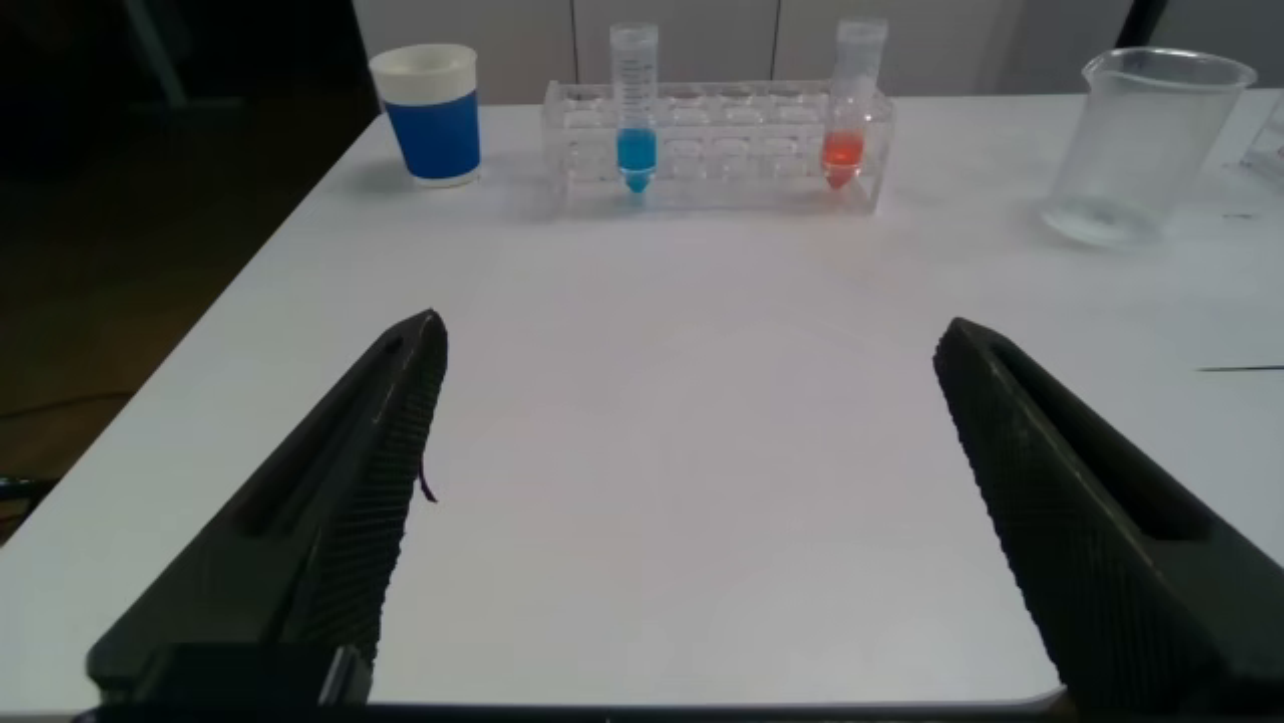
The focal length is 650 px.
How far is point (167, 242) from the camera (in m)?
2.036
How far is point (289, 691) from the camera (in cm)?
5.7
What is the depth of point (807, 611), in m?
0.240
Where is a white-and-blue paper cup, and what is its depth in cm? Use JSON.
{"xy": [426, 73], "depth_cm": 45.2}
